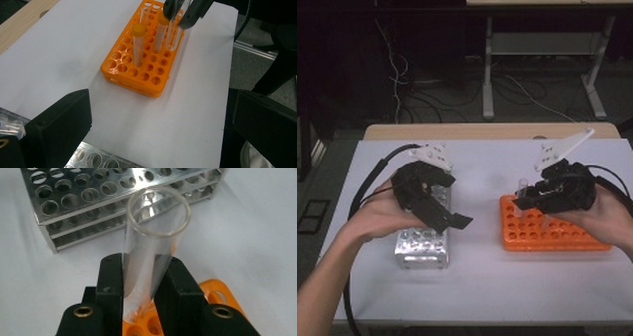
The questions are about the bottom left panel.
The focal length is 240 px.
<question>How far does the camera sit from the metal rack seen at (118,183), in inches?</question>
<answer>About 10.8 in.</answer>
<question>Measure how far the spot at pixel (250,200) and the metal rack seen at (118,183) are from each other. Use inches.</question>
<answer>About 8.3 in.</answer>
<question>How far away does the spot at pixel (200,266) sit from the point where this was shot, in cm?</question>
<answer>About 32.2 cm.</answer>
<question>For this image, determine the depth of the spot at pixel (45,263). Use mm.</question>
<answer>About 298 mm.</answer>
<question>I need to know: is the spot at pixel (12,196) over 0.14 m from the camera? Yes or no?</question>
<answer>Yes.</answer>
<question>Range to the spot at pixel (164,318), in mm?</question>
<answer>About 89 mm.</answer>
